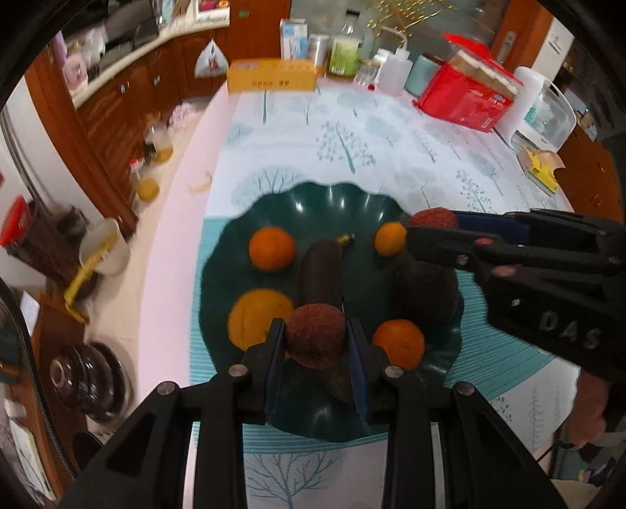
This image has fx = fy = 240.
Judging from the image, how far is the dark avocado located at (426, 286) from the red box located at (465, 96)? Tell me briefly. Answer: Roughly 0.499 meters in a straight line.
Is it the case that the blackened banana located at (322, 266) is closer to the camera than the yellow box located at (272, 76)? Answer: Yes.
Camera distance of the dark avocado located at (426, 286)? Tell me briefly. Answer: Looks like 0.176 meters.
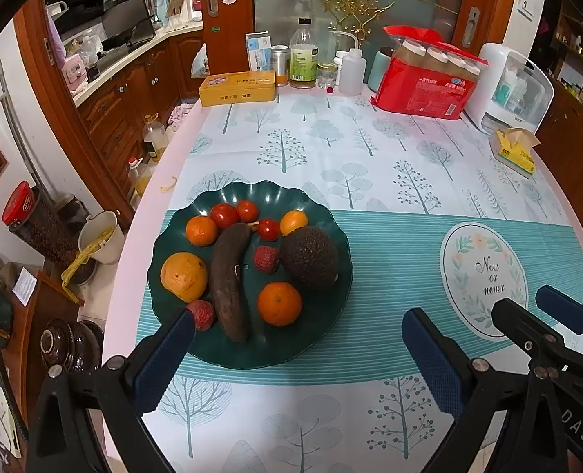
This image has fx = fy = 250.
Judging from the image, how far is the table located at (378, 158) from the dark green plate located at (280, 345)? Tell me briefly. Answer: Roughly 0.354 meters in a straight line.
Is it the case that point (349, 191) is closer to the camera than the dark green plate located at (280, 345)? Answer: No.
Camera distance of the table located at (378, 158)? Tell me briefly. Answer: Looks like 0.421 meters.
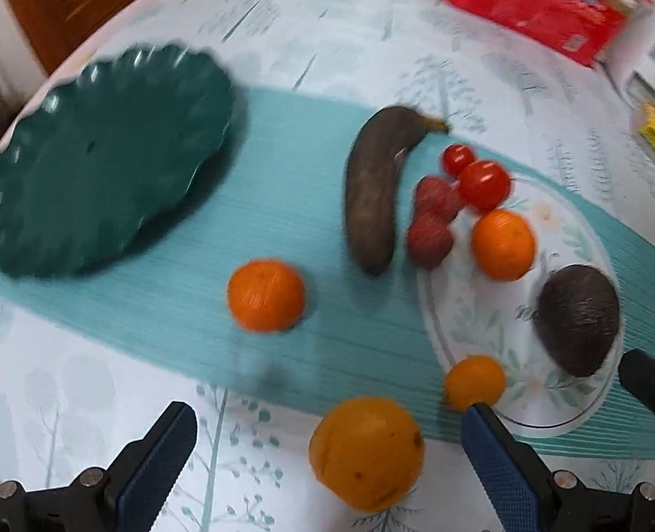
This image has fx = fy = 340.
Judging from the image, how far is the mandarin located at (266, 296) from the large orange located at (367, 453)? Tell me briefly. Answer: Roughly 0.083 meters in a straight line.
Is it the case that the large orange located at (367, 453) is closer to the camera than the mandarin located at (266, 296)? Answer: Yes.
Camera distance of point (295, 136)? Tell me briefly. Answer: Looks like 0.237 meters.
